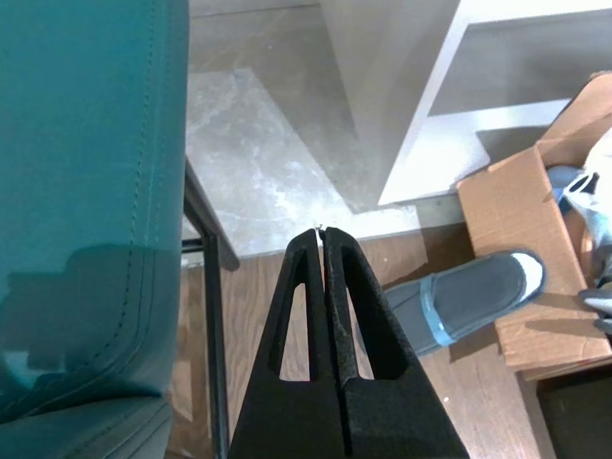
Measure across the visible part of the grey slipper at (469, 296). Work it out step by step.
Actual span ≈ 8.9 cm
Opposite edges: (458, 265), (481, 328)
Span in the image = sqrt((481 - 458)^2 + (328 - 265)^2) = 67 px
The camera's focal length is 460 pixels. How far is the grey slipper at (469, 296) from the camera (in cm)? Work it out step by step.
Distance = focal length * actual span / span in the image = 460 * 8.9 / 67 = 61.1 cm
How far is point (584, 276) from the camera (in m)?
0.586
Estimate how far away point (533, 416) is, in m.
0.692
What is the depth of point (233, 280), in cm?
80.3
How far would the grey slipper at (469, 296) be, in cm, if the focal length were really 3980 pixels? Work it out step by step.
Distance = focal length * actual span / span in the image = 3980 * 8.9 / 67 = 528.7 cm
